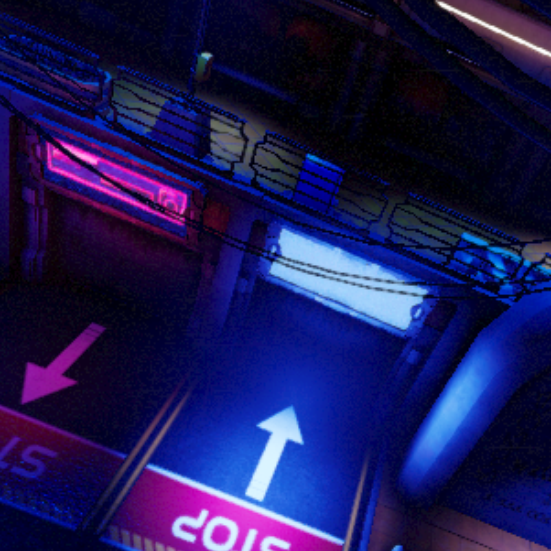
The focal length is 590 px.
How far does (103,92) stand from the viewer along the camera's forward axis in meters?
13.5

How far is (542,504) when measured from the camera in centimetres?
1185

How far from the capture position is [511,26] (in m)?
14.0

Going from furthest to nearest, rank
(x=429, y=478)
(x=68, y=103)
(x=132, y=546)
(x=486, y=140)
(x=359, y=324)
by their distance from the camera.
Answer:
1. (x=486, y=140)
2. (x=359, y=324)
3. (x=68, y=103)
4. (x=429, y=478)
5. (x=132, y=546)

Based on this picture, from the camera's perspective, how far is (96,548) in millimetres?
10487

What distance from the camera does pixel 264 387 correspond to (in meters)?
14.8

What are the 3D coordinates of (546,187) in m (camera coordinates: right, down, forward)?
(8.00, -2.53, 16.53)

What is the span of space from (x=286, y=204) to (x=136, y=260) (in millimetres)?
4719

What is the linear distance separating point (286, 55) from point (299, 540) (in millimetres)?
12859

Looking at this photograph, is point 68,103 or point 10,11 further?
point 10,11

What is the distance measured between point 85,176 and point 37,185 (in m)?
1.81

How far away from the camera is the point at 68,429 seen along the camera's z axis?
12.4m

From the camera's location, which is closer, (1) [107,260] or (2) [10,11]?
(1) [107,260]

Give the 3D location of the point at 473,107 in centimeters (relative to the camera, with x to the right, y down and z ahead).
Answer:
(559, -460, 1622)

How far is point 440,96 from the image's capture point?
53.8 ft

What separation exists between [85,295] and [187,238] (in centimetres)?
419

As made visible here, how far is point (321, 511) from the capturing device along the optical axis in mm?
12123

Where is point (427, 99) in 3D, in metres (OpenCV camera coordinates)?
(4.37, -4.83, 16.55)

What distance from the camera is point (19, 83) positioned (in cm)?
1305

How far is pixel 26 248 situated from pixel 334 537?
10.1m

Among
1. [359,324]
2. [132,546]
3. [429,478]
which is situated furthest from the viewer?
[359,324]

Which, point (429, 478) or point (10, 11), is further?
point (10, 11)

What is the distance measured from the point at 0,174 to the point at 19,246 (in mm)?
2009
